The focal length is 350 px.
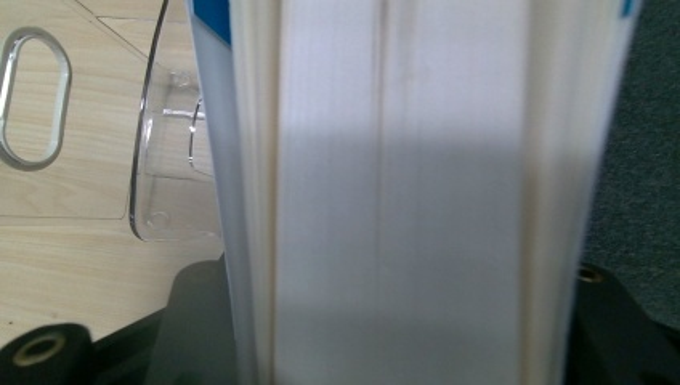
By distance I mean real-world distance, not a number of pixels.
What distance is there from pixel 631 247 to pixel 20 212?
1.163 metres

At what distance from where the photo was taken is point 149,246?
0.303 meters

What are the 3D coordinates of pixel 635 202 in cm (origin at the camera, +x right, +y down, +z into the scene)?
(74.5, 2.8, 86.9)

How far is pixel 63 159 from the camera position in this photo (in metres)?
0.316

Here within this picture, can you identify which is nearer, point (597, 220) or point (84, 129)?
point (84, 129)

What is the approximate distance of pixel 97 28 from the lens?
32.2 centimetres

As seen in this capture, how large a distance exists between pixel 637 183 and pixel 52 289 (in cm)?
116.0

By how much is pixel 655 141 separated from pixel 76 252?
118.9 cm

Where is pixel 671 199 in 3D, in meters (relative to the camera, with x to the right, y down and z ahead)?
(0.821, 0.019, 0.858)

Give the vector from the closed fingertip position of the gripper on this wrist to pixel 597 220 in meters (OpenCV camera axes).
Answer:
(0.646, 0.066, 0.765)

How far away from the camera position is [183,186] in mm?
304

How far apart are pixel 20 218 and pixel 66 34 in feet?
0.578

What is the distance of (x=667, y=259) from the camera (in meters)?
0.849

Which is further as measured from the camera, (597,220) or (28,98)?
(597,220)

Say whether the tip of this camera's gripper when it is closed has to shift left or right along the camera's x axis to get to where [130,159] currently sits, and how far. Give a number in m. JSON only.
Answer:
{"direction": "left", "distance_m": 0.196}

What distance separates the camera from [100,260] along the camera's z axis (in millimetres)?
305

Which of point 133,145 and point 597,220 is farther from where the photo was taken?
point 597,220

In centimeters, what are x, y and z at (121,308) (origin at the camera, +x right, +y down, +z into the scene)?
(-18.9, 10.1, 30.0)

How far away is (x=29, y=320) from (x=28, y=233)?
7.7 centimetres

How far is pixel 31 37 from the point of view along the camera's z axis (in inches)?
7.64

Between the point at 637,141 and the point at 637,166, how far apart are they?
62 millimetres

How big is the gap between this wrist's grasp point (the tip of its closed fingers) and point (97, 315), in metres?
0.308

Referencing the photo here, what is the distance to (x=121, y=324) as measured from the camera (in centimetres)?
29.9

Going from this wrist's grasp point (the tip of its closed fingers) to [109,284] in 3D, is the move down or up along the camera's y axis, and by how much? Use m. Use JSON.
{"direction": "down", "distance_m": 0.075}

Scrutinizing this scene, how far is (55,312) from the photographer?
0.306 meters
